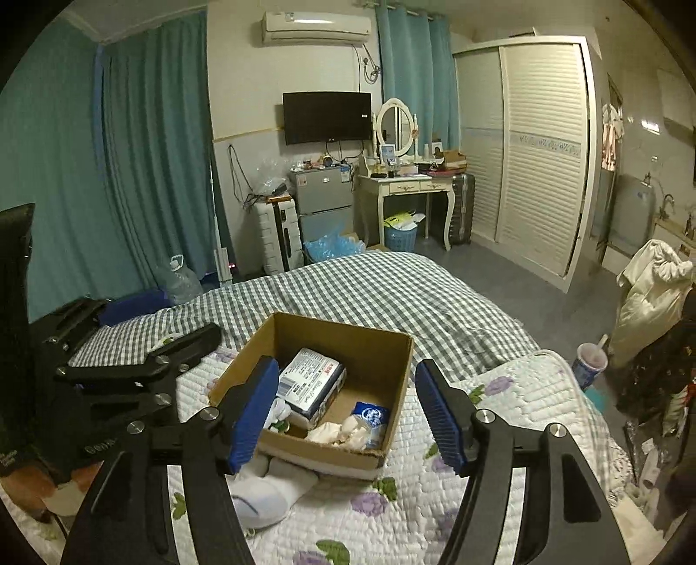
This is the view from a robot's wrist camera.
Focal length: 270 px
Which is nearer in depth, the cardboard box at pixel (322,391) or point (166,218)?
cardboard box at pixel (322,391)

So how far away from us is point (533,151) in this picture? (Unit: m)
1.50

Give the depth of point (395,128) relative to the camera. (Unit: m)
1.98

